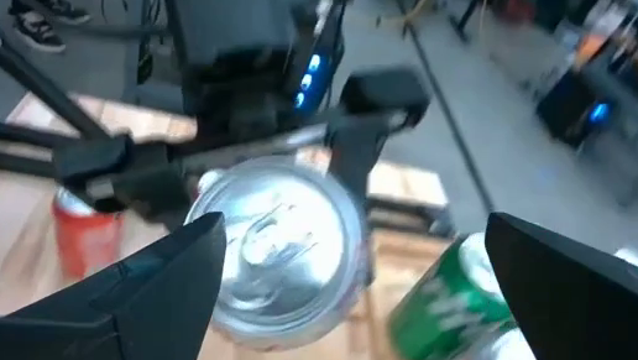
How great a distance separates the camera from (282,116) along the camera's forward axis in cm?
20.4

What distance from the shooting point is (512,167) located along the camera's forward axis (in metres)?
2.58

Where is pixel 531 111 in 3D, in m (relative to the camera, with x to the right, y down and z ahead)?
(1.790, -0.575, 3.312)

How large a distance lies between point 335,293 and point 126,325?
77mm

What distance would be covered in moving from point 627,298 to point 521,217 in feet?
8.02

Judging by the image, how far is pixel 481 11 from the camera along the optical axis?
4.32 m

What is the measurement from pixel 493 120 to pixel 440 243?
279.8 centimetres

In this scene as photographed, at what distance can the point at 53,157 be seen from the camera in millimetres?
177

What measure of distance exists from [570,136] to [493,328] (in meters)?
3.32

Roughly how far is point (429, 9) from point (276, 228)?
4.66 m

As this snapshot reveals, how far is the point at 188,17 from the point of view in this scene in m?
0.15

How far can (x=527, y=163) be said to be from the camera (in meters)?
2.68

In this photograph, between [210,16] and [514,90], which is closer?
[210,16]

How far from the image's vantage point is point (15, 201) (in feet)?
1.68

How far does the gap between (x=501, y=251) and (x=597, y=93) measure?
3.41 metres

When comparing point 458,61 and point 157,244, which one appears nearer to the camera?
point 157,244

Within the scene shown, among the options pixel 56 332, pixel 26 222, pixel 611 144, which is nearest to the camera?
pixel 56 332

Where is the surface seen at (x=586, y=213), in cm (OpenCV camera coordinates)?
(169.5, 21.1, 249.1)

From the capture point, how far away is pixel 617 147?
298.5 centimetres

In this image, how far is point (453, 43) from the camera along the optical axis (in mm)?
3842

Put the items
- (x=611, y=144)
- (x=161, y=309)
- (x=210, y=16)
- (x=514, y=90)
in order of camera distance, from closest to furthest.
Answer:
(x=161, y=309) < (x=210, y=16) < (x=611, y=144) < (x=514, y=90)

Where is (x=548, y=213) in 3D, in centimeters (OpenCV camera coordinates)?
(136.1, 19.7, 234.7)

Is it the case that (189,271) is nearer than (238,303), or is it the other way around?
(189,271)
